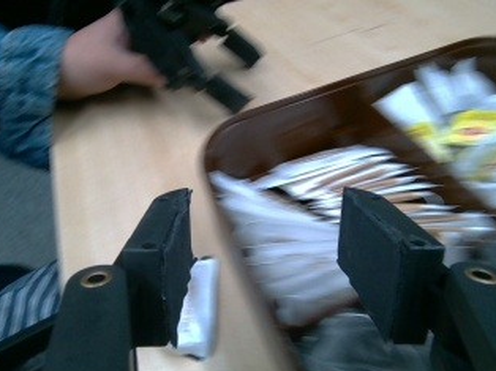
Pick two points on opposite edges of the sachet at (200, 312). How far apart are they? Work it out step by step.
Real size ≈ 6.0 cm
Edges: (188, 355), (217, 259)
Size in the image = √((217 - 188)² + (355 - 259)²) = 100 px
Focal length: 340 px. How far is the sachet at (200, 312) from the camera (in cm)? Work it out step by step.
Distance = focal length × real size / size in the image = 340 × 6.0 / 100 = 20.4 cm
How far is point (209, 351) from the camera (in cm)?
18.6
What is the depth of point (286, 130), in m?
0.24
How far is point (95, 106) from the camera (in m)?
0.34
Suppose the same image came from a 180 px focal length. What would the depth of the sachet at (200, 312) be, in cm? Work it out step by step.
Distance = focal length × real size / size in the image = 180 × 6.0 / 100 = 10.8 cm
